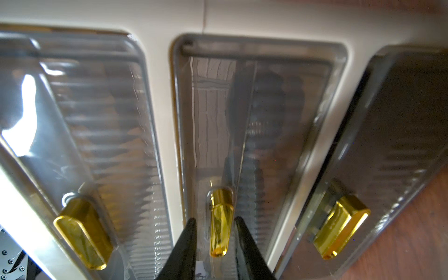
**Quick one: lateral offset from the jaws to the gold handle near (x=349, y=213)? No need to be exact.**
0.08m to the right

